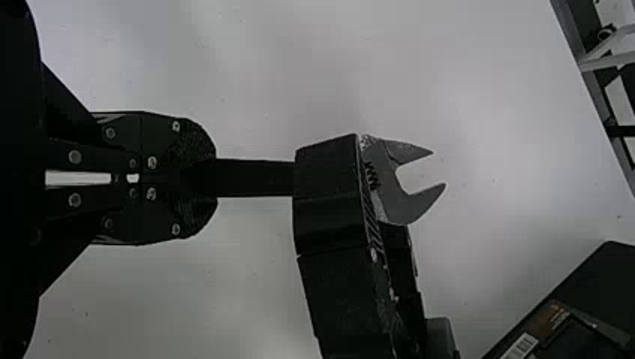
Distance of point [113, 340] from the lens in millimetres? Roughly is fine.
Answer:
268 mm
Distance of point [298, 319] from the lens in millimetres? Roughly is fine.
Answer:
311 mm
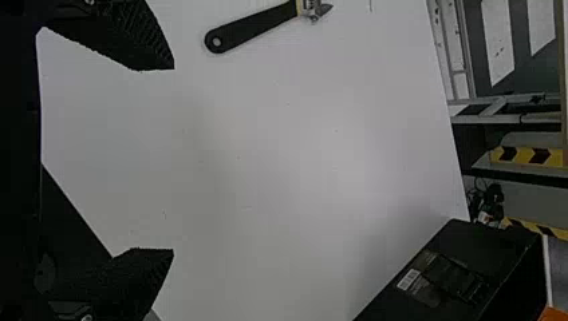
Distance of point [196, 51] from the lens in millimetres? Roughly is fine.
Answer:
311 mm
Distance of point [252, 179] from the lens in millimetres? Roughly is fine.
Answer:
362 mm
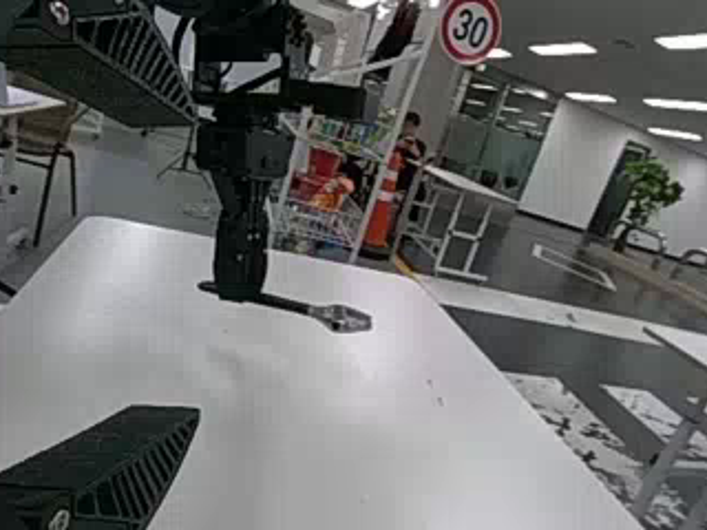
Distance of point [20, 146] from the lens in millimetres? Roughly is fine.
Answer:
2225 mm
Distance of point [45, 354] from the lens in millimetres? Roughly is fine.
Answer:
436 mm
